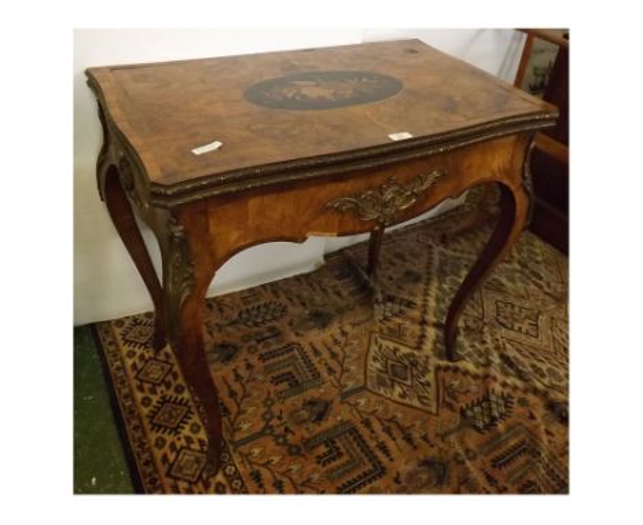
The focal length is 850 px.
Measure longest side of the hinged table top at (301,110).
~83 cm
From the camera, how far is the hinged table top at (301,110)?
~161 cm
